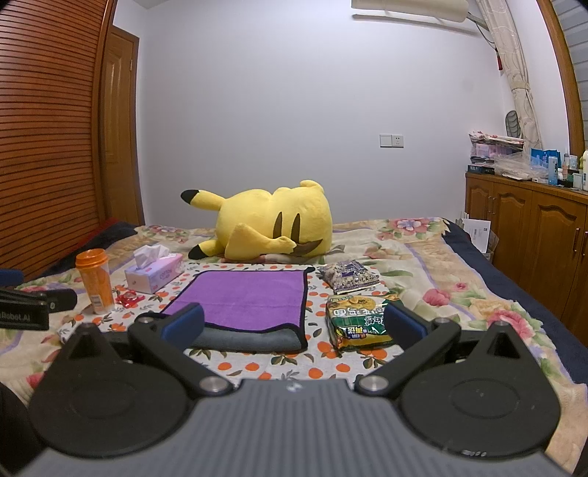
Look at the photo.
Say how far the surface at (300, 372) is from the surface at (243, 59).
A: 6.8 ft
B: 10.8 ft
A
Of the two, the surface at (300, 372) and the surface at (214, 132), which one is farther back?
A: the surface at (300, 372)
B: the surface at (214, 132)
B
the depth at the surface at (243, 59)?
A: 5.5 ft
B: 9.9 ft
A
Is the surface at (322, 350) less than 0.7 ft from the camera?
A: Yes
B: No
B
